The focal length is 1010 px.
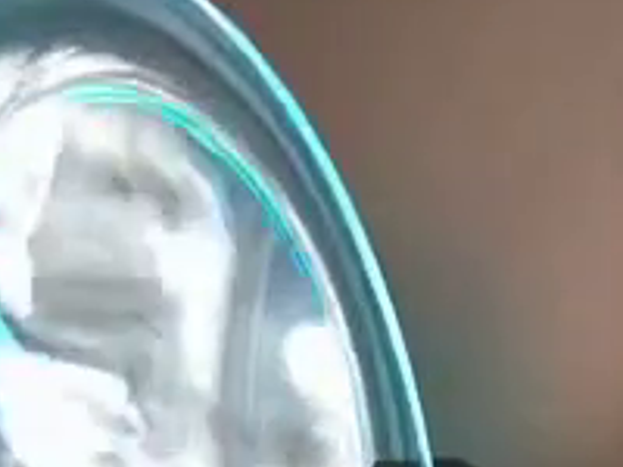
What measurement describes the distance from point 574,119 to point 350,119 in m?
0.039

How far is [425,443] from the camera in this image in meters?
0.162

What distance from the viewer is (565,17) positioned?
173mm

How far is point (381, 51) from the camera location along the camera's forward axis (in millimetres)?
182

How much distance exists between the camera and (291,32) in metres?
0.189

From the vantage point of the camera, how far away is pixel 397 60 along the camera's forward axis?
181mm

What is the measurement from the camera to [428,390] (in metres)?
0.165

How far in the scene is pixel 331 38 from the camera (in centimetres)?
18.6

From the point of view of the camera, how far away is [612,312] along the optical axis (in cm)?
15.8

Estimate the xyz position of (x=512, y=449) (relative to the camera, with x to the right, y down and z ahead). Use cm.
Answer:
(3.2, 3.4, 15.8)

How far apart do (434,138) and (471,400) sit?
45 millimetres

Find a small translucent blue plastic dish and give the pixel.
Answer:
[79, 331]

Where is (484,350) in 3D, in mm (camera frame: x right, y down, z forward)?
(28, 19, 163)
